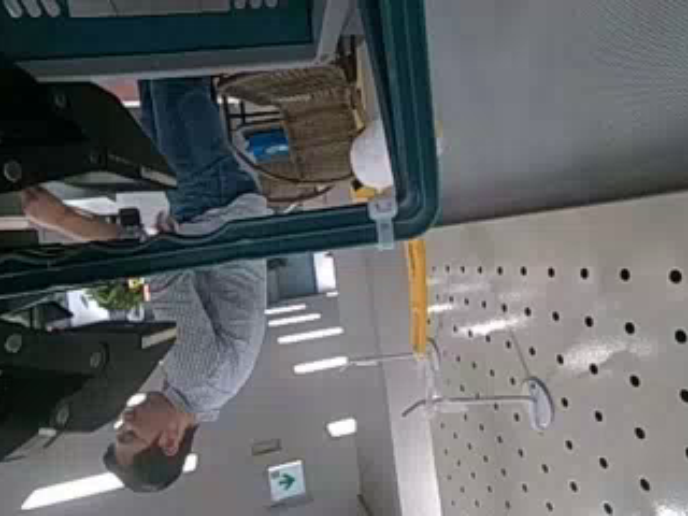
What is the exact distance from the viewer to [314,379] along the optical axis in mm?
3665

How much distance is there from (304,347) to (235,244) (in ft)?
12.326

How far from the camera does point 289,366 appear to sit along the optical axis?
3707mm

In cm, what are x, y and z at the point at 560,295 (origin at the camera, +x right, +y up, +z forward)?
(13.7, -2.4, 28.8)

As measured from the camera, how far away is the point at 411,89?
133 mm

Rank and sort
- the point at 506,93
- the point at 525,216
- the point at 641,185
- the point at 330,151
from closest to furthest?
the point at 641,185 → the point at 525,216 → the point at 506,93 → the point at 330,151

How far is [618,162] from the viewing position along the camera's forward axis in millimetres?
268

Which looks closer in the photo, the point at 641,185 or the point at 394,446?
the point at 641,185

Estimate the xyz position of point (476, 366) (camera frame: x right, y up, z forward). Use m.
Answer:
(0.118, -0.097, 0.409)

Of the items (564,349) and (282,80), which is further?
(282,80)

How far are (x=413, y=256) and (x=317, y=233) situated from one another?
0.172 meters

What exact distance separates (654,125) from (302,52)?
0.202 meters

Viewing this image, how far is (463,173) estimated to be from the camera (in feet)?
1.463

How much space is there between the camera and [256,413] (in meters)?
3.488

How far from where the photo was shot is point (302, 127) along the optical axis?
1.926 metres

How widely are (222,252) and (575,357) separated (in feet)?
0.782

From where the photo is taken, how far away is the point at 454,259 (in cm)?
41.6

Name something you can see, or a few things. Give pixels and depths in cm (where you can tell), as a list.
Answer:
- person (211, 323)
- handle bar (233, 246): 13.5 cm
